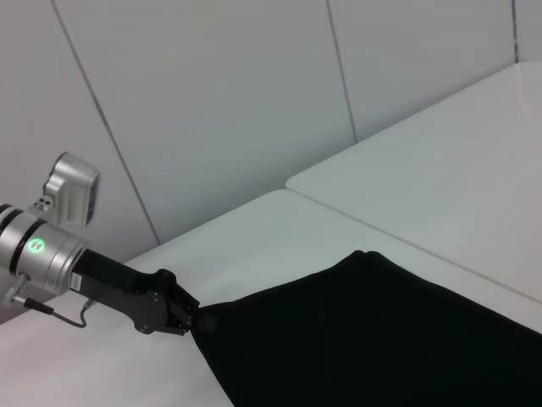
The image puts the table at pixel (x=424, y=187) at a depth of 0.699 m.
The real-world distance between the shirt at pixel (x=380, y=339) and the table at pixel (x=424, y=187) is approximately 0.297 m.
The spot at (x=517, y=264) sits 0.507 m from the camera.
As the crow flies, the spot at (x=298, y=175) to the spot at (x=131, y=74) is 0.306 m.
